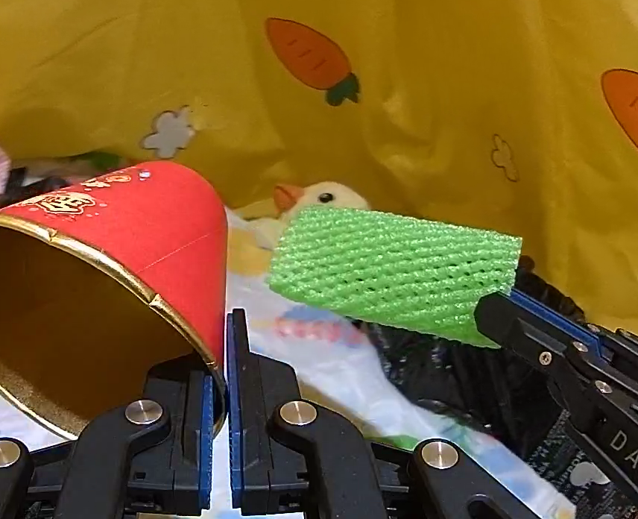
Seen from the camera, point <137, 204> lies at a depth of 10.8 cm.
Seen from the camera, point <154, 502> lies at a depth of 6.6 cm.
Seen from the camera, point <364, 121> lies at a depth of 59.8 cm.
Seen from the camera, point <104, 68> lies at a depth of 35.8 cm.
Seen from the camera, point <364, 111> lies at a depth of 58.4 cm.
